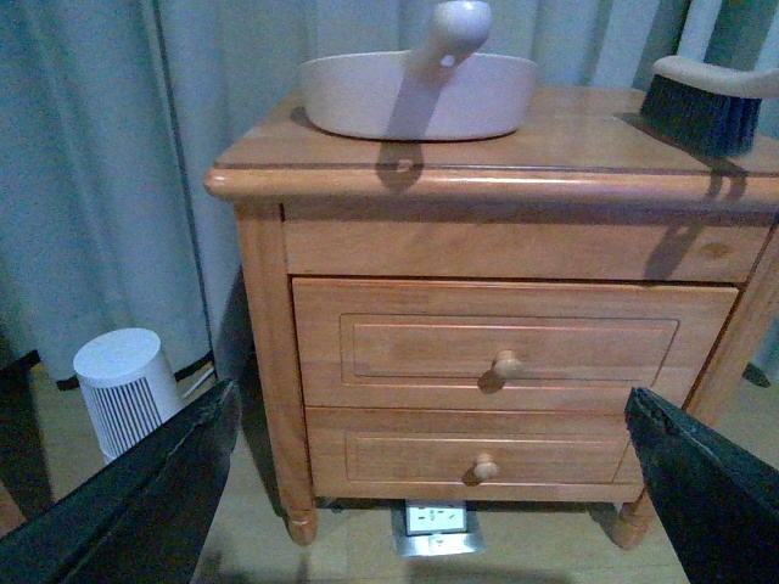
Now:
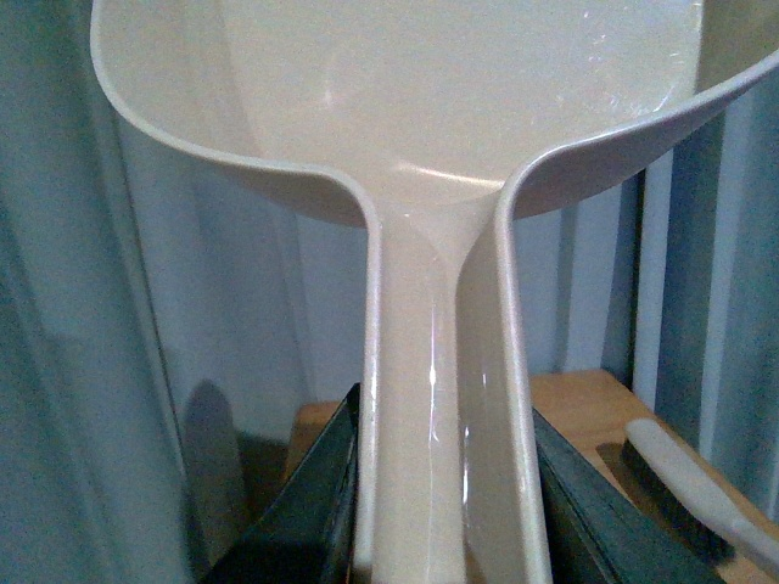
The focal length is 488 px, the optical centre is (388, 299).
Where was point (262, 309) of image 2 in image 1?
[271, 48]
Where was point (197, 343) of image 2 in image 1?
[203, 64]
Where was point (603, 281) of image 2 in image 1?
[629, 73]
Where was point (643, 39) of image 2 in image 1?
out of view
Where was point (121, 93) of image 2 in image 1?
out of view
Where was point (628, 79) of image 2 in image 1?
out of view
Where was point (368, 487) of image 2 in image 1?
moved
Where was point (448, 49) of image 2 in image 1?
out of view
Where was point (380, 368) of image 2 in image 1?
moved
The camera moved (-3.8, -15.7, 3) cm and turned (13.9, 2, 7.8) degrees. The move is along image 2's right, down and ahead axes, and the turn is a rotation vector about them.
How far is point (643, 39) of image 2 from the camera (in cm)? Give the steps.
Same point in image 1: out of view, so can't triangulate
Estimated depth ~ 16.6 cm
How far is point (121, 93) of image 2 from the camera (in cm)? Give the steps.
Same point in image 1: out of view, so can't triangulate
Estimated depth ~ 13.7 cm
